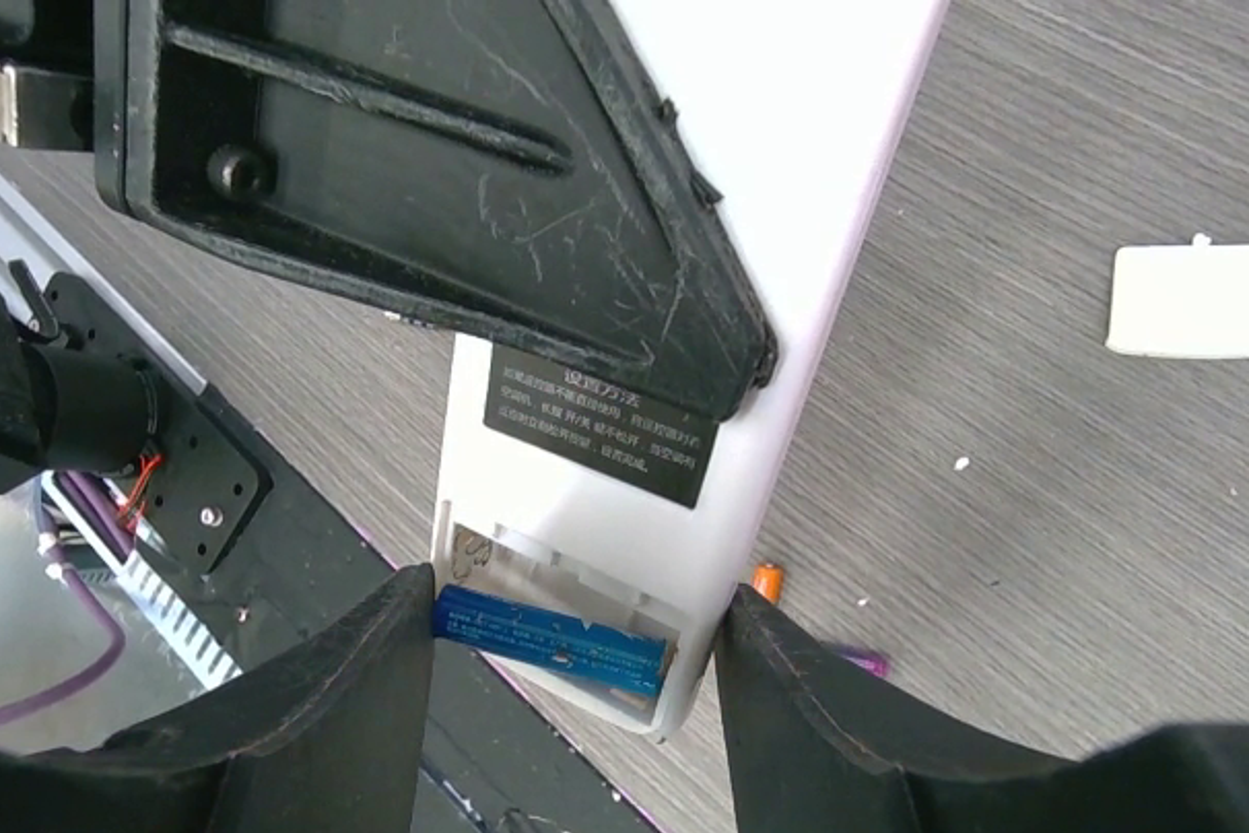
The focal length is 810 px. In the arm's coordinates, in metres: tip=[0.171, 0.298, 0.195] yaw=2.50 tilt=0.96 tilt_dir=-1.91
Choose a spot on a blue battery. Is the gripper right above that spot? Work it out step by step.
Blue battery: pixel (514, 629)
Where the gripper would land: (577, 591)
Offset right in the image ≈ -0.003 m
Offset up in the image ≈ -0.005 m
Image right, in the arm's axes = (cos(yaw), sin(yaw)) = (cos(2.50), sin(2.50)) = (-0.801, 0.598)
Image up, in the arm's axes = (-sin(yaw), cos(yaw)) = (-0.598, -0.801)
Move = offset right × image right + offset up × image up = -0.003 × (-0.801, 0.598) + (-0.005) × (-0.598, -0.801) = (0.005, 0.002) m
New position = tip + move = (0.171, 0.298) + (0.005, 0.002) = (0.176, 0.300) m
Length of the move = √(0.005² + 0.002²) = 0.005 m
Lined up (within 0.02 m)? 0.005 < 0.02, so yes
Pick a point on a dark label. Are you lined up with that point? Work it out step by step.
Dark label: pixel (623, 434)
Where the gripper would land: (577, 591)
Offset right in the image ≈ 0.019 m
Offset up in the image ≈ 0.026 m
Image right, in the arm's axes = (cos(yaw), sin(yaw)) = (cos(2.50), sin(2.50)) = (-0.801, 0.598)
Image up, in the arm's axes = (-sin(yaw), cos(yaw)) = (-0.598, -0.801)
Move = offset right × image right + offset up × image up = 0.019 × (-0.801, 0.598) + 0.026 × (-0.598, -0.801) = (-0.031, -0.009) m
New position = tip + move = (0.171, 0.298) + (-0.031, -0.009) = (0.140, 0.289) m
Length of the move = √((-0.031)² + (-0.009)²) = 0.032 m
Lined up (within 0.02 m)? 0.032 ≥ 0.02, so no
